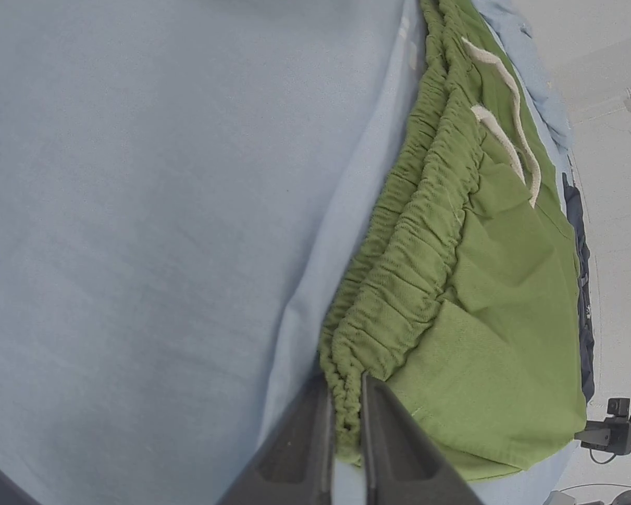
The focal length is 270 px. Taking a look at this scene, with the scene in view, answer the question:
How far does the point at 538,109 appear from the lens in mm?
553

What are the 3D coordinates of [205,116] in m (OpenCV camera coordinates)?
(-0.031, -0.037, 0.068)

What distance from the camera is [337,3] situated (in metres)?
0.105

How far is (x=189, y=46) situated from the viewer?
6.6cm

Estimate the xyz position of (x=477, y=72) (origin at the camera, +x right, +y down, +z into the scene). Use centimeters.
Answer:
(9.7, -11.1, 12.6)

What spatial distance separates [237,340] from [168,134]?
55mm

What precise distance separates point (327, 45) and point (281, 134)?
0.056 m

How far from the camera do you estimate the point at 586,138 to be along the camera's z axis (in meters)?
0.805

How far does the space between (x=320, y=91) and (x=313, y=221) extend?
0.051 meters

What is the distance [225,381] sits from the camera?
6.2cm

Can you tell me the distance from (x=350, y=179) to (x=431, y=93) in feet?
0.228

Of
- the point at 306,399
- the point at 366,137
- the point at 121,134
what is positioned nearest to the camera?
the point at 121,134

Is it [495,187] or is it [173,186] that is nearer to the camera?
[173,186]

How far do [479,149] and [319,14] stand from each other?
10.0cm

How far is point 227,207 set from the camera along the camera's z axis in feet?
0.227

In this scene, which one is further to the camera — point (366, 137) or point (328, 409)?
point (366, 137)

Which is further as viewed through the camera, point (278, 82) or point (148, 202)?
point (278, 82)

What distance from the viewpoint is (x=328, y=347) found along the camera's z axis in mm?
84

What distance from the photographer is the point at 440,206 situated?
96 millimetres

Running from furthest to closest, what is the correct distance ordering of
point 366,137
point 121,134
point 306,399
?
point 366,137 → point 306,399 → point 121,134

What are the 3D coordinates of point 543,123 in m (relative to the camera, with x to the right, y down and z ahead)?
(0.654, -0.370, 0.565)

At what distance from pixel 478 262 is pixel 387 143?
0.210ft

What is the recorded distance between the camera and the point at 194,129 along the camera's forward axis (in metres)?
0.066
